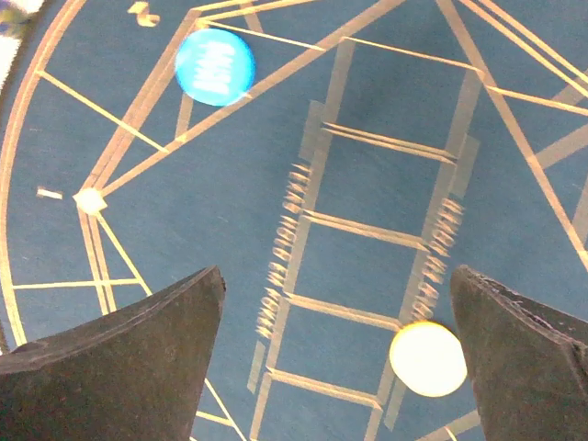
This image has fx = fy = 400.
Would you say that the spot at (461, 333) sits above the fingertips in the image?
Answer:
No.
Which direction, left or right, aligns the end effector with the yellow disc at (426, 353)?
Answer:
The yellow disc at (426, 353)? right.
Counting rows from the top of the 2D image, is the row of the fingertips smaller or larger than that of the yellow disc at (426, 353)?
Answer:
The row number is smaller for the fingertips.
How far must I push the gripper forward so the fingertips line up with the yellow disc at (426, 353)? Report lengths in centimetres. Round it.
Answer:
It's 3cm.
